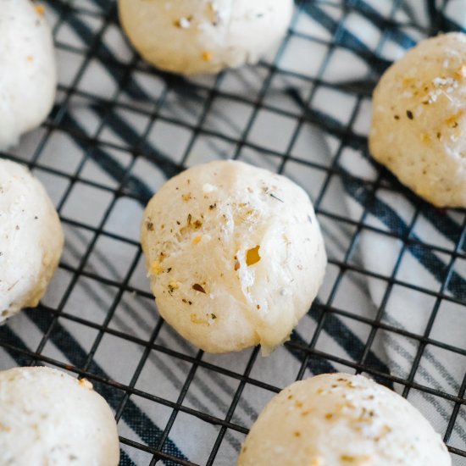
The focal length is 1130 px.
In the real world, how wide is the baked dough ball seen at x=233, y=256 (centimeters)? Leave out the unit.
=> 5.9
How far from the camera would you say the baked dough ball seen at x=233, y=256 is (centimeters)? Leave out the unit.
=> 33.0
